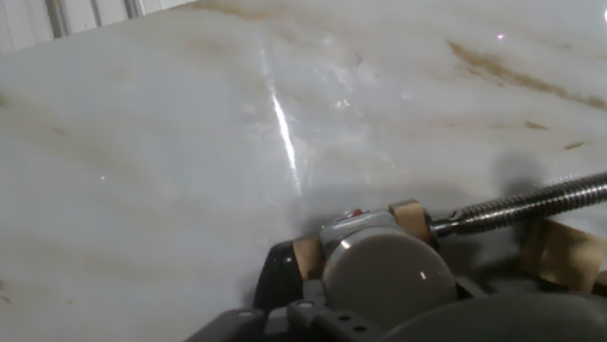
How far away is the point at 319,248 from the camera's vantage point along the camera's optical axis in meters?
0.274

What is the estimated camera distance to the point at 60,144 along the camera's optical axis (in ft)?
1.023

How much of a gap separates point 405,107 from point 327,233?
0.094 m

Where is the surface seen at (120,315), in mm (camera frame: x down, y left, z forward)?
(83, 106, 311)

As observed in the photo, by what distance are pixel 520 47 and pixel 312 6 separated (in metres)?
0.120

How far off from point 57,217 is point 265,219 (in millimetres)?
120

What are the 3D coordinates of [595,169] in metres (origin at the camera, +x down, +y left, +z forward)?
(-0.001, -0.164, 0.309)

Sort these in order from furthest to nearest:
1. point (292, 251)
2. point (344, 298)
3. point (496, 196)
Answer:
point (496, 196) > point (292, 251) > point (344, 298)

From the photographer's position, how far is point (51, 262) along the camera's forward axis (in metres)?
0.311

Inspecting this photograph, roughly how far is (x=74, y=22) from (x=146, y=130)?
7.6cm

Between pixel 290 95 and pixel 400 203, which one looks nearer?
pixel 400 203

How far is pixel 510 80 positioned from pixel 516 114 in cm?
1.9

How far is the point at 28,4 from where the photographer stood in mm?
313

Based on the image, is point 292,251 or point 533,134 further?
point 533,134

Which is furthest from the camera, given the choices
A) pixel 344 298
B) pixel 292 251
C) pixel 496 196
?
pixel 496 196

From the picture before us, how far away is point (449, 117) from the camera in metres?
0.310

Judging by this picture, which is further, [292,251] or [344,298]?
[292,251]

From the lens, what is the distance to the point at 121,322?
0.311 metres

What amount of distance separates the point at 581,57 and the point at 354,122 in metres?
0.133

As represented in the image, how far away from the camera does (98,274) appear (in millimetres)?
311

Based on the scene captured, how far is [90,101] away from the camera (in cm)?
31.2

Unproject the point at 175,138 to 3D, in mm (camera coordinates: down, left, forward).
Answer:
(-19, 75, 312)

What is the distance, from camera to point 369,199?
311 mm
